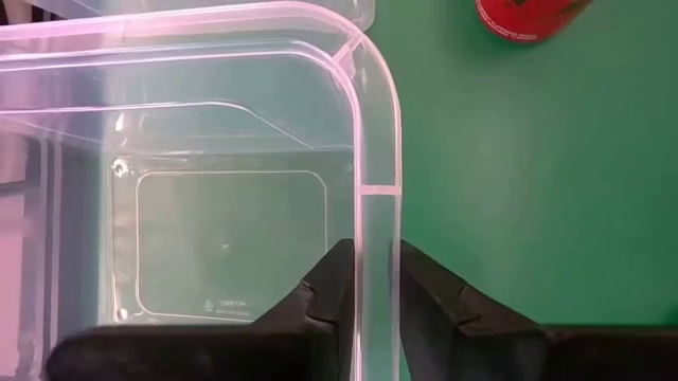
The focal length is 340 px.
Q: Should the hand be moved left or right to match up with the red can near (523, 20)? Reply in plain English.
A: Horizontally, the red can near (523, 20) is offset from the gripper to the right.
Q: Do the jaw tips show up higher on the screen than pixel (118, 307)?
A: Yes.
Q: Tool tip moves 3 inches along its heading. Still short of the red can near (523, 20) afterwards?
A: Yes.
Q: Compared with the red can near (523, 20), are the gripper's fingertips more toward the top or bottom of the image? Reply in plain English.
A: The gripper's fingertips are closer to the bottom edge than the red can near (523, 20).
